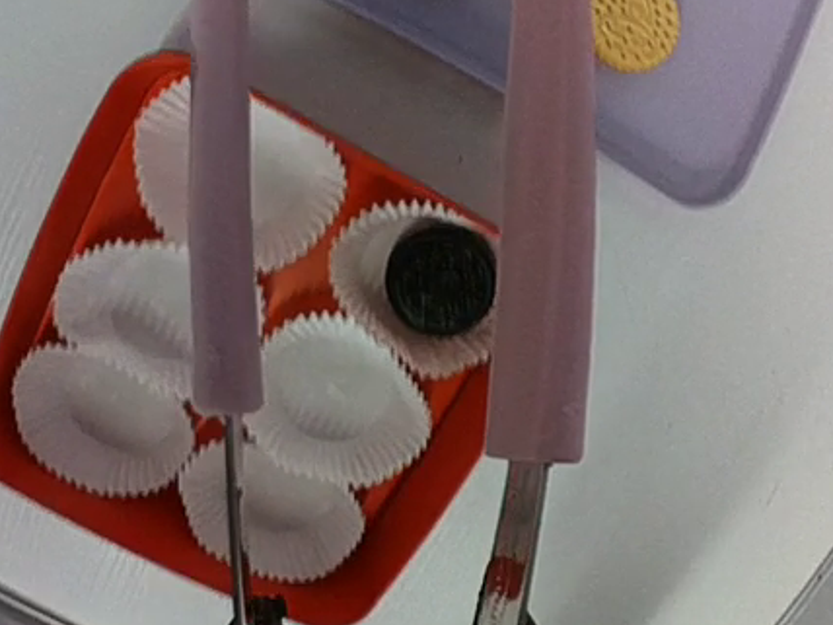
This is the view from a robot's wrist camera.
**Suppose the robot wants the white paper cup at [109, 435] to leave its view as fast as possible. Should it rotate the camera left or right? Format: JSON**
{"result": "right"}

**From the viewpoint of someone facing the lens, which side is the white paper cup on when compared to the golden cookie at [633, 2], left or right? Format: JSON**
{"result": "right"}

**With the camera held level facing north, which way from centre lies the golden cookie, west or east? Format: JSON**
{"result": "east"}

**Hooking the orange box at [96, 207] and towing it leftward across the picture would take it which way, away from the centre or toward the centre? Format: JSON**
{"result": "away from the centre"}

